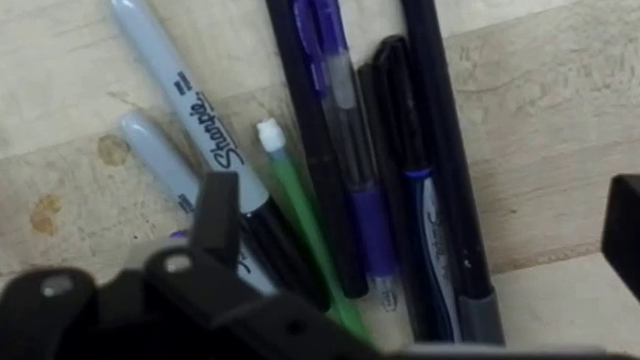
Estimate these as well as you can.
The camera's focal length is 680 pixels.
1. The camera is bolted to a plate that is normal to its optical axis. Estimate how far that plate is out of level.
28°
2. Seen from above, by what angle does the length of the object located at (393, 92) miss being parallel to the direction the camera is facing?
16°
